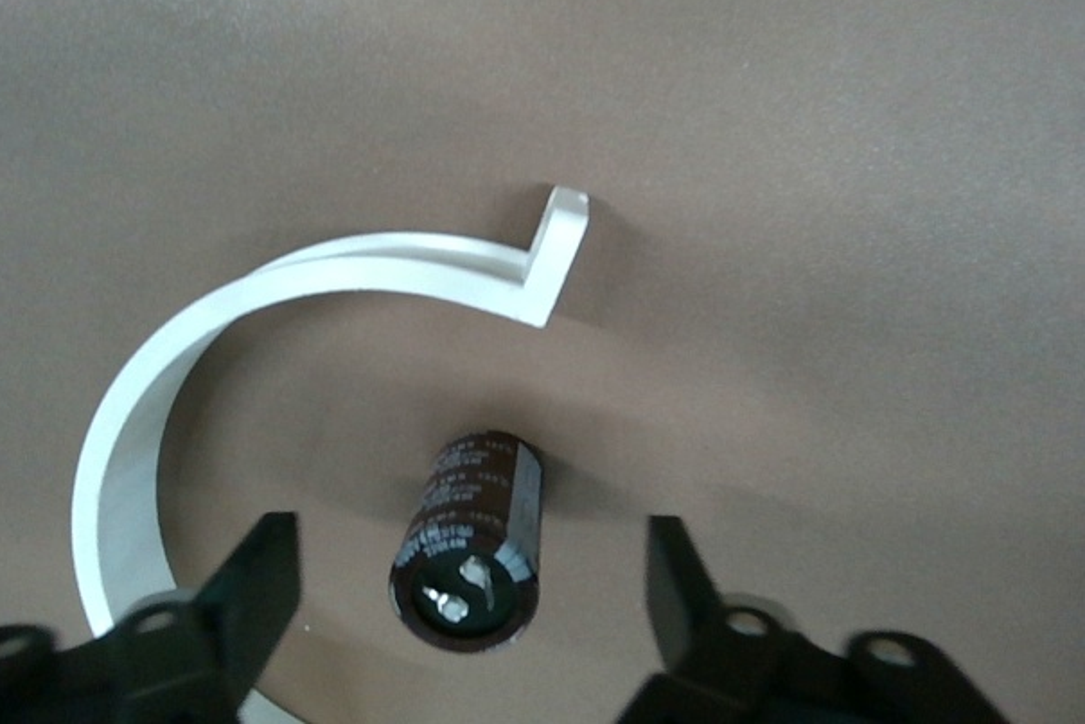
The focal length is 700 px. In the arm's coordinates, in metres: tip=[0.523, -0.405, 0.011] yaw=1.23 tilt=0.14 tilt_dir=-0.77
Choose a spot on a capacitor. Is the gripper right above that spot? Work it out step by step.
Capacitor: pixel (464, 572)
Where the gripper would land: (472, 563)
Gap right in the image ≈ 0.002 m
Gap up in the image ≈ 0.016 m
Image right, in the arm's axes = (cos(yaw), sin(yaw)) = (cos(1.23), sin(1.23)) = (0.334, 0.942)
Image up, in the arm's axes = (-sin(yaw), cos(yaw)) = (-0.942, 0.334)
Move = gap right · image right + gap up · image up = 0.002 · (0.334, 0.942) + 0.016 · (-0.942, 0.334) = (-0.014, 0.007) m
New position = tip + move = (0.523, -0.405) + (-0.014, 0.007) = (0.509, -0.398) m
Distance to move = √((-0.014)² + 0.007²) = 0.016 m
Lined up (within 0.02 m)? 0.016 < 0.02, so yes
